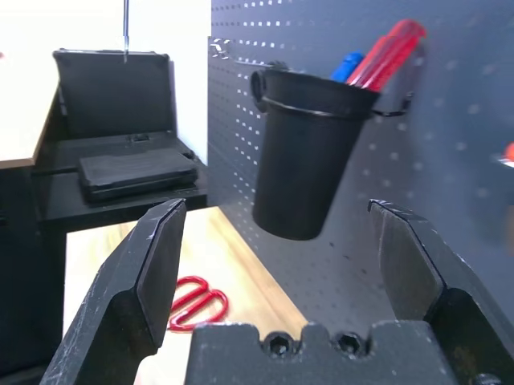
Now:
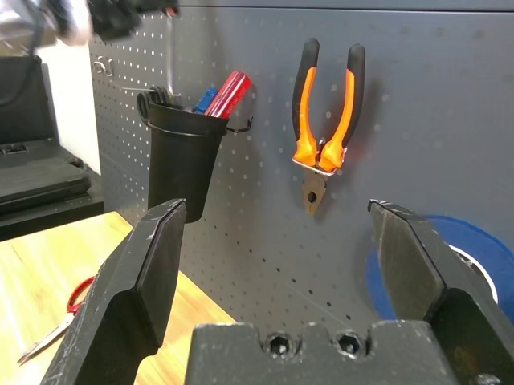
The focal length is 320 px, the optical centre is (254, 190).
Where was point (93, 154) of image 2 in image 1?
[203, 145]
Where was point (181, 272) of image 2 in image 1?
[279, 288]
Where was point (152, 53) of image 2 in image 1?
[278, 23]
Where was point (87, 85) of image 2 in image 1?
[205, 78]
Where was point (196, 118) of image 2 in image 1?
[332, 88]
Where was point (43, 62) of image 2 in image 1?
[170, 59]
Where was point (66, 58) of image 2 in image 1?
[189, 50]
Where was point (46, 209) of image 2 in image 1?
[156, 196]
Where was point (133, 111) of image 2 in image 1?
[245, 96]
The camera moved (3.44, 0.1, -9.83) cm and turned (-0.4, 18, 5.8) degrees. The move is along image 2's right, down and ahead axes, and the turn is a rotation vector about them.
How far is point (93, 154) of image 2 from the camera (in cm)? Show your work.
Same point in image 1: (203, 145)
Lens distortion: small
Without the rotation = (203, 145) rotated by (0.4, -18, -5.8) degrees = (85, 149)
Disparity in x = 85 - 93 = -8 px, too small to triangulate
Estimated depth ≈ 116.7 cm
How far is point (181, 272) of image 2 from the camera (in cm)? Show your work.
Same point in image 1: (279, 288)
Lens distortion: small
Without the rotation = (279, 288) rotated by (0.4, -18, -5.8) degrees = (187, 290)
Disparity in y = 290 - 272 = 18 px
Pixels from centre = 290 - 190 = 100 px
Depth = (focal length × move down - pixels from centre × move ahead) / disparity = (320 × 0.1 - 100 × (-9.83)) / 18 = (32 - (-983)) / 18 = 1015 / 18 = 56.4 cm
